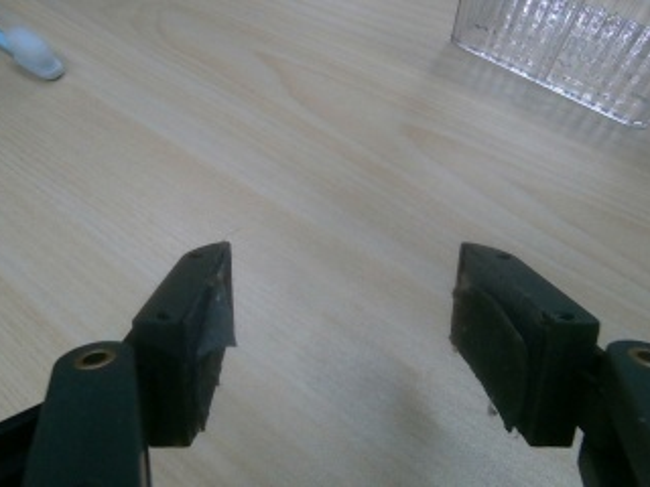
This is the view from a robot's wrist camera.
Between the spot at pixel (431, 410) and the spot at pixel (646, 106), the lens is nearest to the spot at pixel (431, 410).
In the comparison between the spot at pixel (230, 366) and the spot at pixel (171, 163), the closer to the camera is the spot at pixel (230, 366).
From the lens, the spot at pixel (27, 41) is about 20 centimetres away.
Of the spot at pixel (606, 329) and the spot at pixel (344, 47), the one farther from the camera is the spot at pixel (344, 47).
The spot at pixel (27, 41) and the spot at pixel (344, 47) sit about 15 centimetres from each other.
